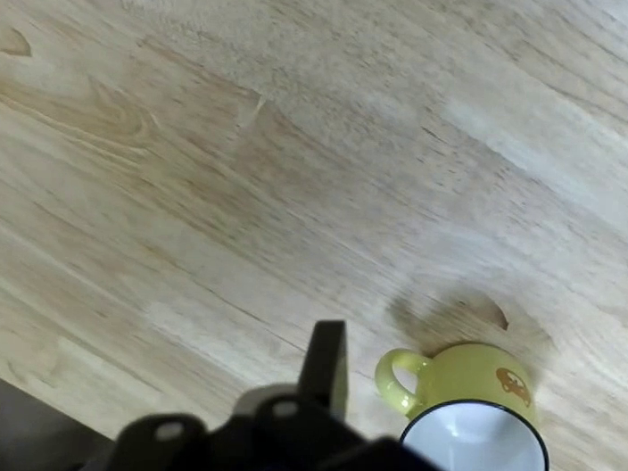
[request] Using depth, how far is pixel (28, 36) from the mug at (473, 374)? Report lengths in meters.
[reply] 0.366 meters.
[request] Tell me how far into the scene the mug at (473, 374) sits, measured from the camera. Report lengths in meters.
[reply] 0.408 meters.
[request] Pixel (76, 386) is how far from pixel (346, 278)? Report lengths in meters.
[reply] 0.254 meters.
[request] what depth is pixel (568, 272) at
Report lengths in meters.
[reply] 0.423 meters.
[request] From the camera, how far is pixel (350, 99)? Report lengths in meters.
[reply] 0.424 meters.
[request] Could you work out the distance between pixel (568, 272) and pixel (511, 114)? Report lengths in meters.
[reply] 0.114 meters.
